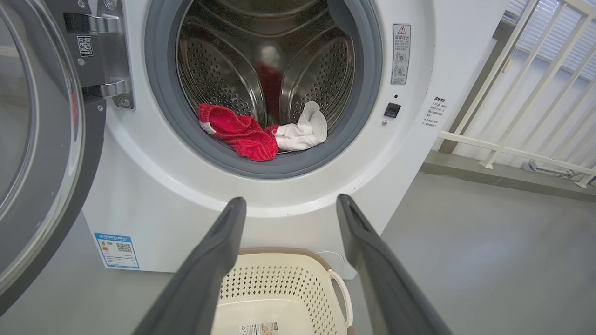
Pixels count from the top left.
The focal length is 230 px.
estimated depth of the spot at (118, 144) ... 305 millimetres.
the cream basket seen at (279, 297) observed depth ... 488 millimetres.
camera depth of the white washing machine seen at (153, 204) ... 365 millimetres.
